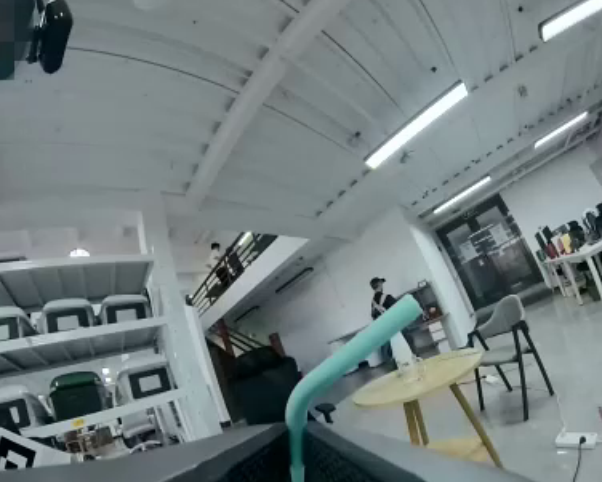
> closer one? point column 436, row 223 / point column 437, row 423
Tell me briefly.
Point column 437, row 423 is closer.
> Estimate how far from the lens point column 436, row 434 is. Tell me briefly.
I'd estimate 1.35 m.
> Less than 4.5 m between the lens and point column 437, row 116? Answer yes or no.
yes
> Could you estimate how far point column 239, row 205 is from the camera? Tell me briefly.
Estimated at 3.07 m.
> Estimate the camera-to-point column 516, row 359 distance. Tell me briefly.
It's roughly 1.15 m from the lens.
